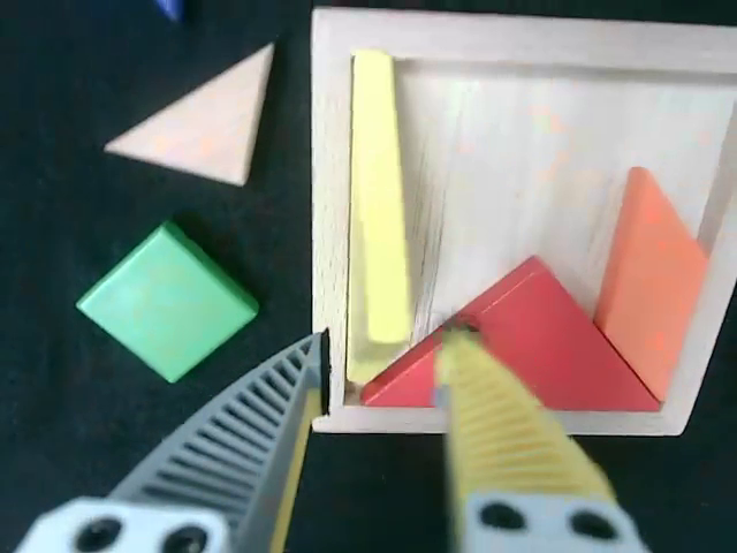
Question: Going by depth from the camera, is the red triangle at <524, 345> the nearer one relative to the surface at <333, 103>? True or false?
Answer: False.

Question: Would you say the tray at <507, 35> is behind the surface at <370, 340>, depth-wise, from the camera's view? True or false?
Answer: False.

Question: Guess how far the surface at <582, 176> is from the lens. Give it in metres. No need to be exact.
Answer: 0.14

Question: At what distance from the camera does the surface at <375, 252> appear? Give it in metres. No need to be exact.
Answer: 0.14

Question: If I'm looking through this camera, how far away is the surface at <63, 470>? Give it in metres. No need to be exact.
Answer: 0.17

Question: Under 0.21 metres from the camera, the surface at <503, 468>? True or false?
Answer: True.

